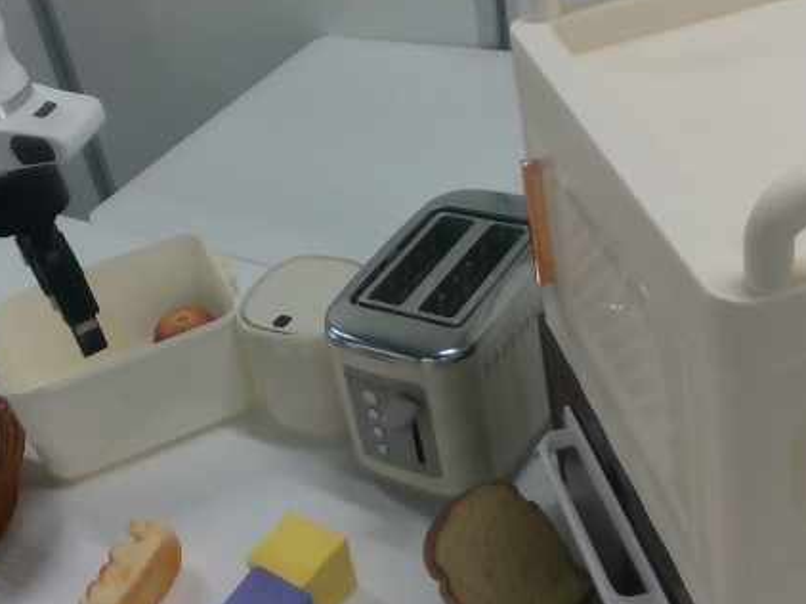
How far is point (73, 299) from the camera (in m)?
1.00
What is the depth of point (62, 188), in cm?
89.4
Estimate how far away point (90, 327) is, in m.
0.91
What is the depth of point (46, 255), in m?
0.87
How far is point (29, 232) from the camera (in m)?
0.88
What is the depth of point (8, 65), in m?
0.84
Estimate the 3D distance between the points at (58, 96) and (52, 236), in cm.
10.8
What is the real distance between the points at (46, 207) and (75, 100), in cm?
8.7
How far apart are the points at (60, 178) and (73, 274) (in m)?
0.08
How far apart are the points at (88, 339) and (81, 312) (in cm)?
3.6
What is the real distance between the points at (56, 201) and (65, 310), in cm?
8.4
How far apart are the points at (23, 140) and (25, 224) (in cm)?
7.9
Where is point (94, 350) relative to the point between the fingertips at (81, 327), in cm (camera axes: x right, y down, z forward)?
1.9, 1.5, -5.0
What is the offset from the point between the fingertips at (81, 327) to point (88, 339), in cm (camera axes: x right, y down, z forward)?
1.6, 0.5, -5.7
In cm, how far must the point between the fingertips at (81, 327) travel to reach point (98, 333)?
6.0
